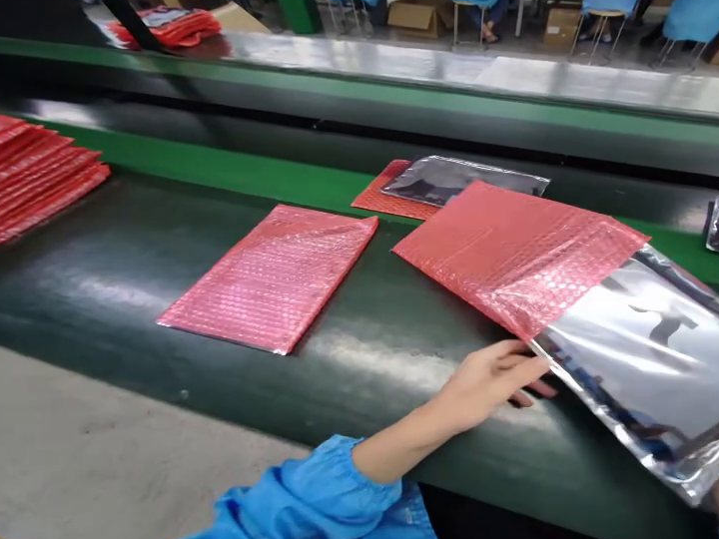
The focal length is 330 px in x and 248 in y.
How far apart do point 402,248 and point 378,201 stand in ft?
0.500

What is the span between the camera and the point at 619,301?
26.4 centimetres

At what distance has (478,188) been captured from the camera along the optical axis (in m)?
0.466

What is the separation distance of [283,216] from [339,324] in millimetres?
264

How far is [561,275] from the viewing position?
292 millimetres

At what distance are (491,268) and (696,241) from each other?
0.407 m

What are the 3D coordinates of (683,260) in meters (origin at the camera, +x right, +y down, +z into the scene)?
(0.474, -0.015, 0.383)

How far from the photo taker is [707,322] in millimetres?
227

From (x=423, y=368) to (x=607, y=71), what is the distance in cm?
349.7

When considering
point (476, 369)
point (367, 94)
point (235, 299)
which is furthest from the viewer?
point (367, 94)

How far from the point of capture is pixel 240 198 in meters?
0.652

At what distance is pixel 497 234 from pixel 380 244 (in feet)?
0.653

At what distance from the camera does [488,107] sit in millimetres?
768

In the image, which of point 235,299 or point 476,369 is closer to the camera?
point 476,369

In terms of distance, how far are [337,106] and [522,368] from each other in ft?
3.139

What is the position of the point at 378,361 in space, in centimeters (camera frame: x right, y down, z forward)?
(2.4, 14.5, 41.0)

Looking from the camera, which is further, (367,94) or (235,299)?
(367,94)

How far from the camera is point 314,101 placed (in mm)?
943

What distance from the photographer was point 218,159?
31.57 inches

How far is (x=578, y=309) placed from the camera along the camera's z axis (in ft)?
0.909

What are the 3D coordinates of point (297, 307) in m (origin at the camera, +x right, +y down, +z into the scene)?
(-0.074, 0.065, 0.471)

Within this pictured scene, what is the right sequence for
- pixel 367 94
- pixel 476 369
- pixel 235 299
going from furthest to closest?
1. pixel 367 94
2. pixel 235 299
3. pixel 476 369
